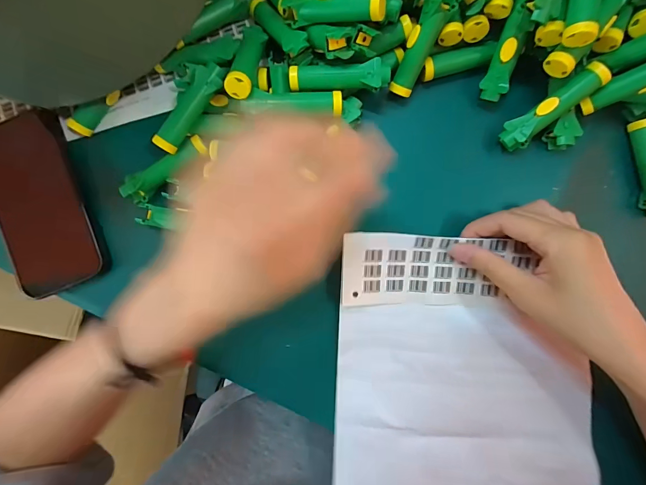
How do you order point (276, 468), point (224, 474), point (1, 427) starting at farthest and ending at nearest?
point (276, 468) → point (224, 474) → point (1, 427)

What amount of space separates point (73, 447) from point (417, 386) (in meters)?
0.260

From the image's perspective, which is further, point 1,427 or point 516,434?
point 516,434

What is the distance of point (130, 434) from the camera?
50.1 centimetres

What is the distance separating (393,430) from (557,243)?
0.197 metres

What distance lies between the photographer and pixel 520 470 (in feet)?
0.903

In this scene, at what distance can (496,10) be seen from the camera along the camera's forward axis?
238 mm

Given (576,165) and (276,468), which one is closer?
(576,165)

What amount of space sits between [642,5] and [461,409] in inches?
13.64

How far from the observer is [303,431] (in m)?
0.346

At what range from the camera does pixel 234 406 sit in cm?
33.5

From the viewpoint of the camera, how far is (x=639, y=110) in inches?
10.28

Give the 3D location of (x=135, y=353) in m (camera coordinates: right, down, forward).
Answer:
(-0.111, 0.065, 0.198)

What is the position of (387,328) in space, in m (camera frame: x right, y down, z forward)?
(0.054, 0.071, 0.278)

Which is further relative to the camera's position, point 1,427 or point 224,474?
point 224,474

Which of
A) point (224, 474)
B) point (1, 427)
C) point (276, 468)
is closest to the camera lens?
point (1, 427)

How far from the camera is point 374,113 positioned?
0.292 m

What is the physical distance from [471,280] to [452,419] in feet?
0.384

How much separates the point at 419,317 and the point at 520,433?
126 mm

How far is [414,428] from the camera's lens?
28.2cm

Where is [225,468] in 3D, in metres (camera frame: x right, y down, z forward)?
(-0.079, 0.181, 0.274)

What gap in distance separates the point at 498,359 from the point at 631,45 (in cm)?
27.1

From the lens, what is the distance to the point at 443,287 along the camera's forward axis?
0.908ft
